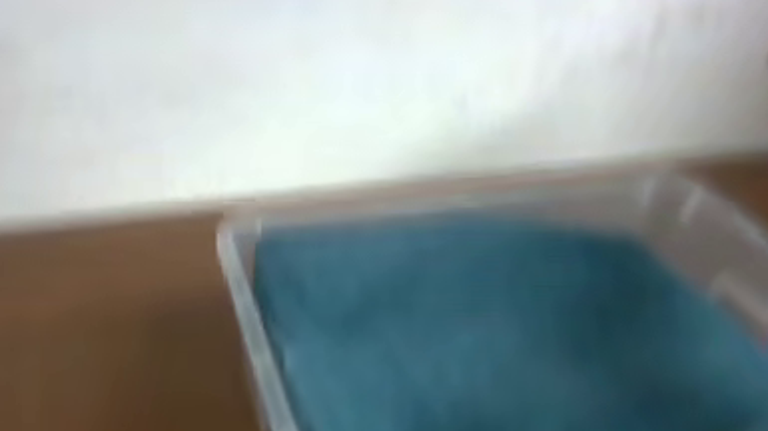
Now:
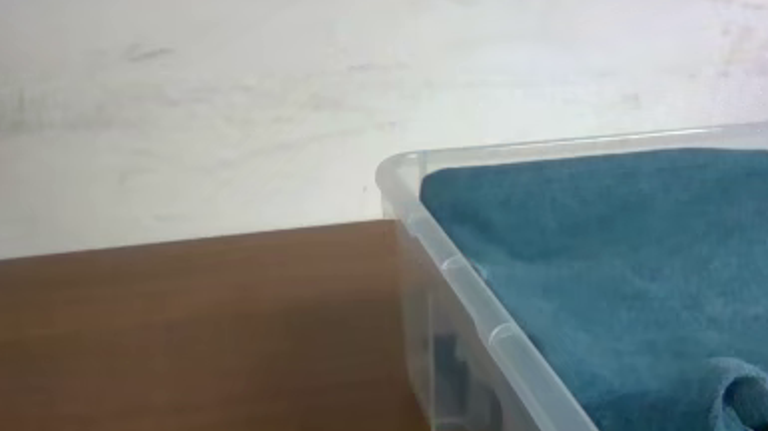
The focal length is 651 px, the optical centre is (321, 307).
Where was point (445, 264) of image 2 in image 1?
[256, 359]
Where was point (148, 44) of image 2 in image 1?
[2, 44]
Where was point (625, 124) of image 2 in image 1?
[453, 122]
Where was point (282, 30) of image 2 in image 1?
[138, 35]
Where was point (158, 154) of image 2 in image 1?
[18, 145]
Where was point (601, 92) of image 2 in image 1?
[433, 95]
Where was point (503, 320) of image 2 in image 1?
[286, 420]
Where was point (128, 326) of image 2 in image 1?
[1, 326]
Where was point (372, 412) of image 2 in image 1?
[216, 415]
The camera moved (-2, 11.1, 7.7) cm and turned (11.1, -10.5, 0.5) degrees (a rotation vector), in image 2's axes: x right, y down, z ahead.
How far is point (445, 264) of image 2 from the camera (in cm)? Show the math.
Match in image 1: (256, 359)
Lens distortion: small
Without the rotation = (256, 359) rotated by (-11.1, 10.5, -0.5) degrees = (377, 490)
Parallax in y = 490 - 264 = 226 px
Pixels from centre = 490 - 307 = 183 px
Depth = (focal length * move down - pixels from centre * move ahead) / parallax = (651 * 11.1 - 183 * 7.7) / 226 = (7226.1 - 1409.1) / 226 = 5817 / 226 = 25.7 cm
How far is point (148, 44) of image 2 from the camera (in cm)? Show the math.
Match in image 1: (2, 44)
Lens distortion: small
Without the rotation = (2, 44) rotated by (-11.1, 10.5, -0.5) degrees = (150, 196)
Parallax in y = 196 - 44 = 152 px
Pixels from centre = 196 - 307 = -111 px
Depth = (focal length * move down - pixels from centre * move ahead) / parallax = (651 * 11.1 - (-111) * 7.7) / 152 = (7226.1 - (-854.7)) / 152 = 8080.8 / 152 = 53.2 cm
